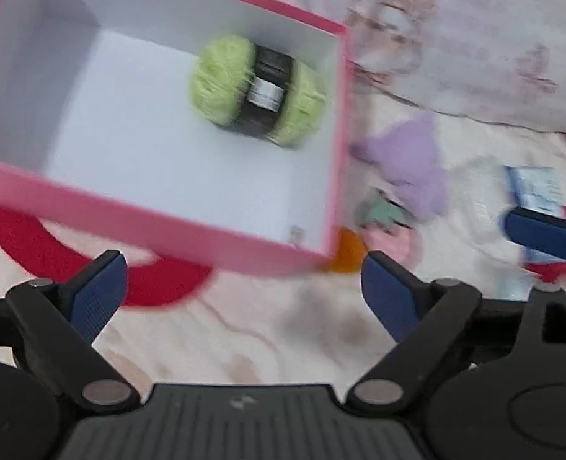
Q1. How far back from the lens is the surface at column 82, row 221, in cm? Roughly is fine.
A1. It's about 31 cm away.

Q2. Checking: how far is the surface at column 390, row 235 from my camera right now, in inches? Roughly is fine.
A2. 18 in.

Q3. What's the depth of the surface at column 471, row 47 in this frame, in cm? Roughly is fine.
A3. Estimated at 44 cm.

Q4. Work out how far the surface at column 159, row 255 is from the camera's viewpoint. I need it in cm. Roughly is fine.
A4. Roughly 37 cm from the viewpoint.

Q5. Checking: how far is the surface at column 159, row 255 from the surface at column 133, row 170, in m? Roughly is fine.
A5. Roughly 0.08 m.

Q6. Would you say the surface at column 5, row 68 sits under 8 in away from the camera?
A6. No.

